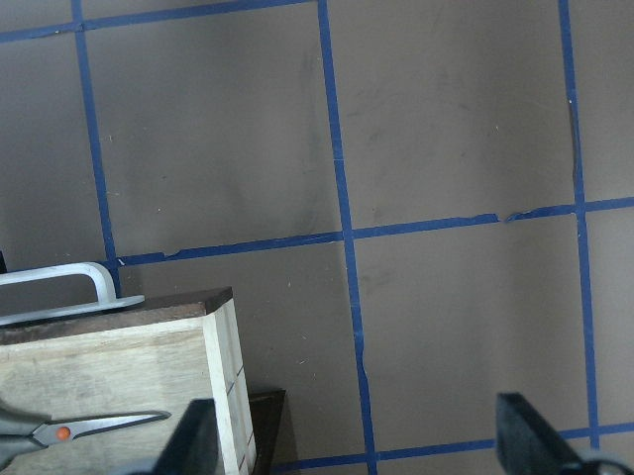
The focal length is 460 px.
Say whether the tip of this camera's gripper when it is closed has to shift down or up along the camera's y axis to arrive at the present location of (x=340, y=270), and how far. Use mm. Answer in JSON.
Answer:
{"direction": "up", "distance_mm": 26}

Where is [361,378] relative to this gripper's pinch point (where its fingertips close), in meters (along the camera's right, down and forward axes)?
(0.033, 0.088, 0.321)

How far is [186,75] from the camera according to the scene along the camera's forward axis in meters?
0.46

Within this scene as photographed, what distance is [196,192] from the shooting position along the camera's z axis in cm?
46.6

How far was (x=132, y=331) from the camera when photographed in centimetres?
31.7

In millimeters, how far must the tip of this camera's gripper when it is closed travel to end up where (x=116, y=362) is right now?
264

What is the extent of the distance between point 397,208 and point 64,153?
0.34 m

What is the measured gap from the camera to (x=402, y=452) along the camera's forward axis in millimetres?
488

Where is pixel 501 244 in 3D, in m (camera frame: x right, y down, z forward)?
(0.187, 0.006, 0.470)

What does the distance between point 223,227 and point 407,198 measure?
0.19 meters

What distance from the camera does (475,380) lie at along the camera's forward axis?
0.48 meters

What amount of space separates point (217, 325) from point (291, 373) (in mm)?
188

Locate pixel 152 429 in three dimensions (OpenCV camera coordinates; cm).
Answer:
(-13.0, 14.9, 35.8)

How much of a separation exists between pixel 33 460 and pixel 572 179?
54.6cm

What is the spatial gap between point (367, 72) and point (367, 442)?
0.38 metres

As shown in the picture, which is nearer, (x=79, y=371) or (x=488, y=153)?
(x=79, y=371)

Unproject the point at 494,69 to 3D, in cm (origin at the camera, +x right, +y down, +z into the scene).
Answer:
(17.5, -16.9, 45.6)

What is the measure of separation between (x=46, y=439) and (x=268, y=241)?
0.823 ft

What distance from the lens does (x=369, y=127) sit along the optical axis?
1.512ft

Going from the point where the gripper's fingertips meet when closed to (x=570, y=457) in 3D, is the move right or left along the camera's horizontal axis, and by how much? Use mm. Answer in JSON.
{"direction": "right", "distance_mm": 48}

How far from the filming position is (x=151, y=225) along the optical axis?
46.8 centimetres

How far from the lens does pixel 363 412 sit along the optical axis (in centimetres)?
48.4

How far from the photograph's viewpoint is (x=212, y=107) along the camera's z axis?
1.506 feet
